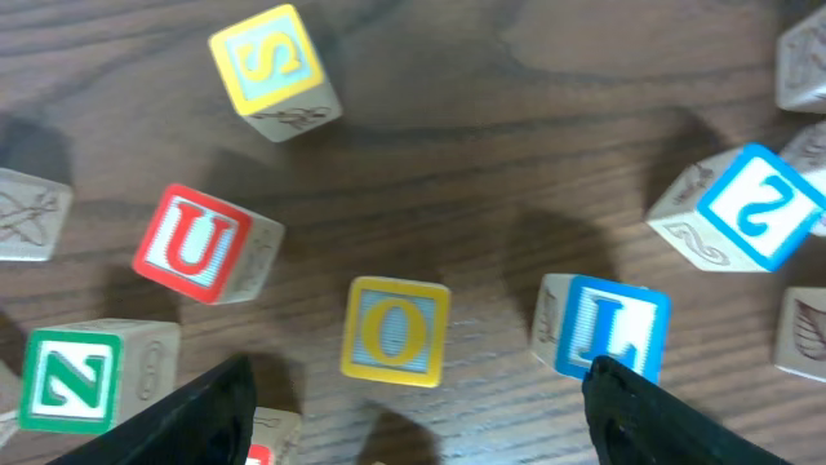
What gripper opening do I need for the yellow block located at (396, 309)? (Unit: centimetres)
around 2.9 centimetres
Range to the yellow block located at (396, 309)? (Unit: centimetres)
around 12.5 centimetres
How far off is the pale block located at (35, 199) from whoever took this picture? (Unit: centimetres)
around 14.8 centimetres
